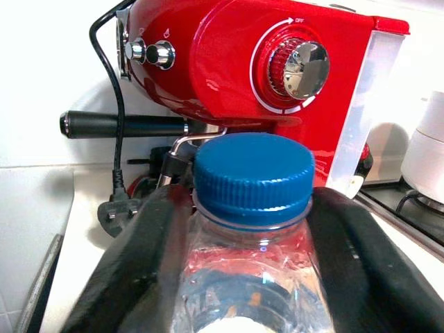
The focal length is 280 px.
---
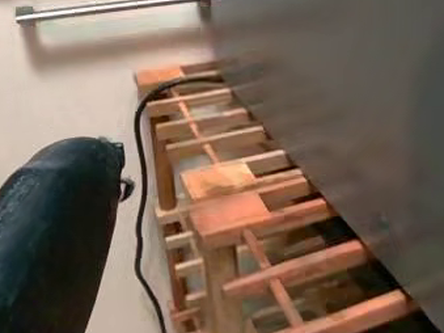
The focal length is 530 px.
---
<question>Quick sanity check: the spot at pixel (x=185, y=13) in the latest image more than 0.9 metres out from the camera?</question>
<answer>No</answer>
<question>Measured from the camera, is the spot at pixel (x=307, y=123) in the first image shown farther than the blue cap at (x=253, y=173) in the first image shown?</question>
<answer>Yes</answer>
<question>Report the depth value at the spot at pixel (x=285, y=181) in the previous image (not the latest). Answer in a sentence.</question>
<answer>From where the picture was taken, the spot at pixel (x=285, y=181) in the previous image (not the latest) is about 0.065 metres away.</answer>
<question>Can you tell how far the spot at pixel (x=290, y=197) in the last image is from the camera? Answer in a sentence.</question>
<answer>The spot at pixel (x=290, y=197) in the last image is at a depth of 0.400 metres.</answer>
